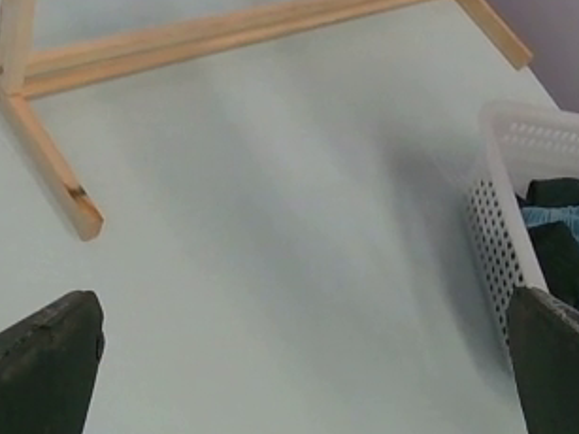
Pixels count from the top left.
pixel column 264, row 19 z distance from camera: 73 cm
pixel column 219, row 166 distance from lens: 63 cm
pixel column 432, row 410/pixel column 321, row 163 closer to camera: Pixel column 432, row 410
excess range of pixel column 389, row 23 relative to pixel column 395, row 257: 19 cm
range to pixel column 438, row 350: 61 cm
